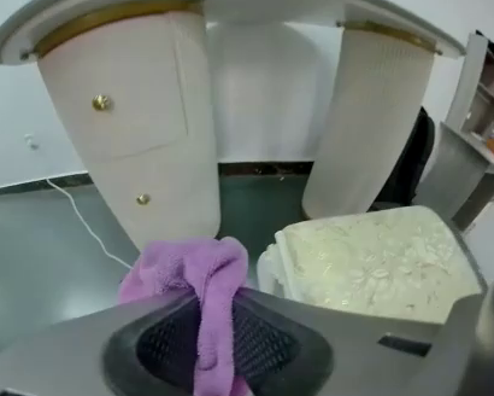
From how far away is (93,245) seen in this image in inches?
24.53

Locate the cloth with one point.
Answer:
(211,290)

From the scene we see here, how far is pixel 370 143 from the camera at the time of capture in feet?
1.638

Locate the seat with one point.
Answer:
(375, 262)

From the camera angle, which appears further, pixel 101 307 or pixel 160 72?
pixel 101 307

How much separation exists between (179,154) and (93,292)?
2.162ft

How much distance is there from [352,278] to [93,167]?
0.500 metres

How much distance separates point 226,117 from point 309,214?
0.574 meters

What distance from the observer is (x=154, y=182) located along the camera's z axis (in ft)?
1.187

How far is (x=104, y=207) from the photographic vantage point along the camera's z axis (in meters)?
0.774

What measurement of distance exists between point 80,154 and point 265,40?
752mm

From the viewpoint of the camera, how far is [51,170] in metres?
0.775

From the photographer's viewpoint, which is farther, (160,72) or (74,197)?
(74,197)

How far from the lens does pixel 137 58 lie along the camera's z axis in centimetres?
20.2

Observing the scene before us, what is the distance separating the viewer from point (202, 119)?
1.241ft

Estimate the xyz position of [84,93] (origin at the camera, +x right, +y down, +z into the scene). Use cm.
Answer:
(-24.5, -17.0, 19.1)

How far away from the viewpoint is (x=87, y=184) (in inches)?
34.71

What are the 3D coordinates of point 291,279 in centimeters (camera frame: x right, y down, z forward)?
(6.3, 10.7, 23.3)

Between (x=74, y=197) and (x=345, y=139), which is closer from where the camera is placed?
(x=345, y=139)
